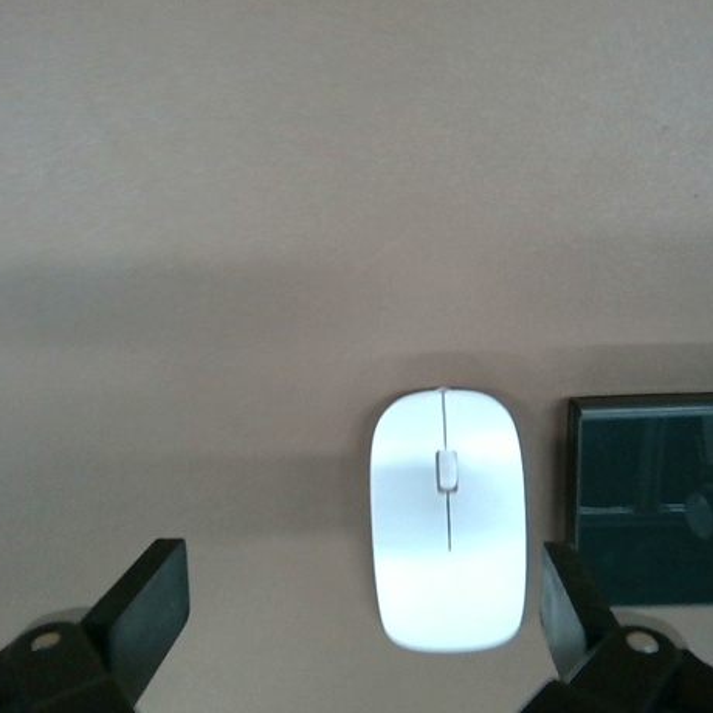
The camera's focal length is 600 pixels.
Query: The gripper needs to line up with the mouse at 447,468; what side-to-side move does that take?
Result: 2.6 centimeters right
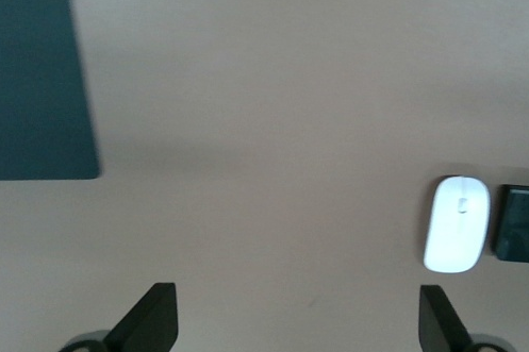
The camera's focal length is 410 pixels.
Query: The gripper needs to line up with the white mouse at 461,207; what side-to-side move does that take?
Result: 15.1 centimeters right
